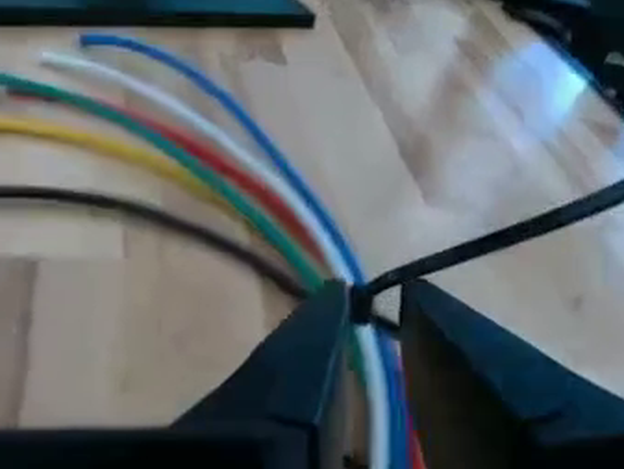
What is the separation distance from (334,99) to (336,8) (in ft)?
0.453

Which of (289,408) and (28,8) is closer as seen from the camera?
(289,408)

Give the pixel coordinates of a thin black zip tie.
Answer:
(528,228)

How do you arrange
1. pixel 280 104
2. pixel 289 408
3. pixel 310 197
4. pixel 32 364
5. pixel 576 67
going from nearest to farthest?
pixel 289 408, pixel 32 364, pixel 310 197, pixel 280 104, pixel 576 67

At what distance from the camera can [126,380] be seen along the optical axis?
0.168 meters

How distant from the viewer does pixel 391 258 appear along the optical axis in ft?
0.792

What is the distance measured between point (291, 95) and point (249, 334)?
160mm

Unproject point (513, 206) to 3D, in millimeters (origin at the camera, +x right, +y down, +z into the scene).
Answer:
(102, -14, 301)

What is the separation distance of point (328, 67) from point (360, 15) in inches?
4.08

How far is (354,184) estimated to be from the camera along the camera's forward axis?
0.890 feet

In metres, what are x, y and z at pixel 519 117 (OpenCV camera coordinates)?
(0.136, -0.077, 0.387)

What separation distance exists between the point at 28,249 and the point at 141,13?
0.175 m

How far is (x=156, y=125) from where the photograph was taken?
0.821 feet

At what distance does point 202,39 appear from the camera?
328mm

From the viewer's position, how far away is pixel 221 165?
0.247 metres

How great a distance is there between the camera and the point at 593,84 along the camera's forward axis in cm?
48.1

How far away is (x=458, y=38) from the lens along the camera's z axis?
1.522 ft

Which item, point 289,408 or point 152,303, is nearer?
point 289,408

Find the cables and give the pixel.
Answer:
(195,145)
